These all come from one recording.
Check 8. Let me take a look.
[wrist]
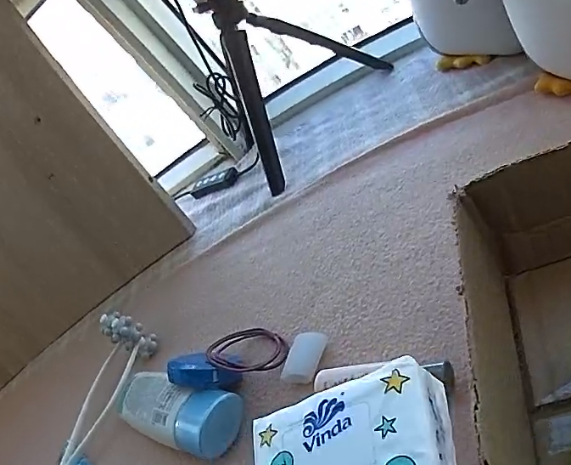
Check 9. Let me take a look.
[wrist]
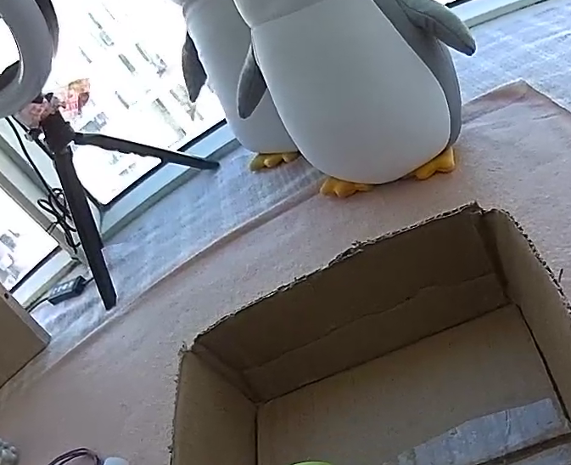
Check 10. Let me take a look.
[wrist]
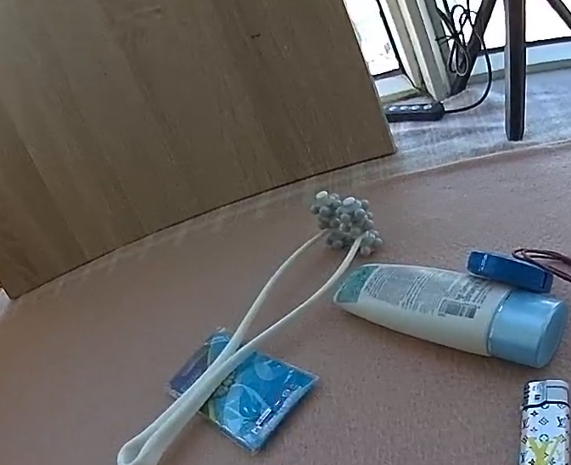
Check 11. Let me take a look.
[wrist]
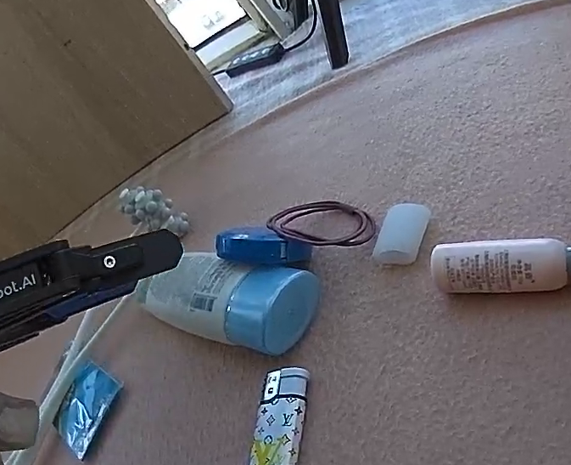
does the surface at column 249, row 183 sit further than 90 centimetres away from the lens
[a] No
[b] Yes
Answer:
a
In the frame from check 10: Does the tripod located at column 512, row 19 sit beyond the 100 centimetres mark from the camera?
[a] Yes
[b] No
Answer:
b
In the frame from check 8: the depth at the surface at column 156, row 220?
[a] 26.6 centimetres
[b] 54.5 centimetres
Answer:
b
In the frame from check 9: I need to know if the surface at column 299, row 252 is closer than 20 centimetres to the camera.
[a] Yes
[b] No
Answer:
b
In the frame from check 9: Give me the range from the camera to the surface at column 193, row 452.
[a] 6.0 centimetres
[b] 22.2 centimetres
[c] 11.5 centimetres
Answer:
b
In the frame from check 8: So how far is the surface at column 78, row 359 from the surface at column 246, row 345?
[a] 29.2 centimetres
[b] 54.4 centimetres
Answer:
a
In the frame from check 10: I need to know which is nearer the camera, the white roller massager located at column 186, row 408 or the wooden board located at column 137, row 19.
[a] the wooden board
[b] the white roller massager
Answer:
b
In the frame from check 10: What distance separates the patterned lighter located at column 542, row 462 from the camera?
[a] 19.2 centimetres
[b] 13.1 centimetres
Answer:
a
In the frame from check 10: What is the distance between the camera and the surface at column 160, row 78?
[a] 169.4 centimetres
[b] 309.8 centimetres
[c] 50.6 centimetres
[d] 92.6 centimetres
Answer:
c
